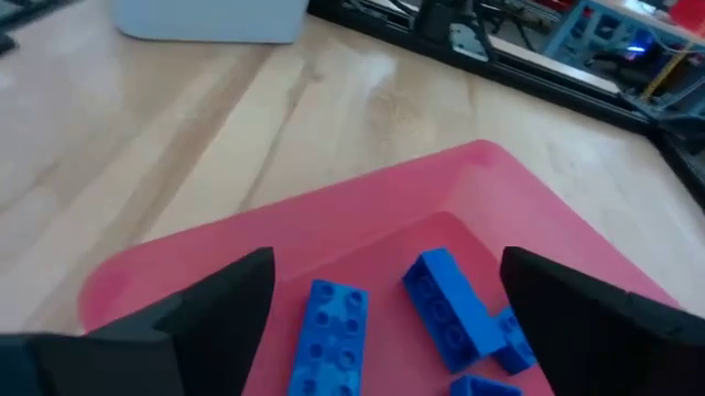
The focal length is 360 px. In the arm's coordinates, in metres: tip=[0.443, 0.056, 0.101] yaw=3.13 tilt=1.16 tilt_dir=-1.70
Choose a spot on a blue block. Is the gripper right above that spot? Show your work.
Blue block: pixel (326, 374)
Going straight down, the gripper lands at: (334, 358)
Error right in the image ≈ -0.003 m
Error up in the image ≈ -0.007 m
Image right, in the arm's axes = (cos(yaw), sin(yaw)) = (cos(3.13), sin(3.13)) = (-1.000, 0.012)
Image up, in the arm's axes = (-sin(yaw), cos(yaw)) = (-0.012, -1.000)
Move = error right × image right + error up × image up = -0.003 × (-1.000, 0.012) + (-0.007) × (-0.012, -1.000) = (0.003, 0.007) m
Goal = tip + move = (0.443, 0.056) + (0.003, 0.007) = (0.446, 0.063) m
Distance to move = √(0.003² + 0.007²) = 0.008 m
Lined up (within 0.02 m)? 0.008 < 0.02, so yes
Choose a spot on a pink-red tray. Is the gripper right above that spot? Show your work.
Pink-red tray: pixel (458, 199)
Going straight down, the gripper lands at: (334, 358)
Error right in the image ≈ 0.095 m
Error up in the image ≈ 0.133 m
Image right, in the arm's axes = (cos(yaw), sin(yaw)) = (cos(3.13), sin(3.13)) = (-1.000, 0.012)
Image up, in the arm's axes = (-sin(yaw), cos(yaw)) = (-0.012, -1.000)
Move = error right × image right + error up × image up = 0.095 × (-1.000, 0.012) + 0.133 × (-0.012, -1.000) = (-0.097, -0.132) m
Goal = tip + move = (0.443, 0.056) + (-0.097, -0.132) = (0.346, -0.076) m
Distance to move = √((-0.097)² + (-0.132)²) = 0.164 m
Lined up (within 0.02 m)? 0.164 ≥ 0.02, so no
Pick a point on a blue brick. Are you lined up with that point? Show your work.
Blue brick: pixel (514, 356)
Going straight down, the gripper lands at: (334, 358)
Error right in the image ≈ 0.107 m
Error up in the image ≈ 0.014 m
Image right, in the arm's axes = (cos(yaw), sin(yaw)) = (cos(3.13), sin(3.13)) = (-1.000, 0.012)
Image up, in the arm's axes = (-sin(yaw), cos(yaw)) = (-0.012, -1.000)
Move = error right × image right + error up × image up = 0.107 × (-1.000, 0.012) + 0.014 × (-0.012, -1.000) = (-0.107, -0.013) m
Goal = tip + move = (0.443, 0.056) + (-0.107, -0.013) = (0.336, 0.043) m
Distance to move = √((-0.107)² + (-0.013)²) = 0.108 m
Lined up (within 0.02 m)? 0.108 ≥ 0.02, so no
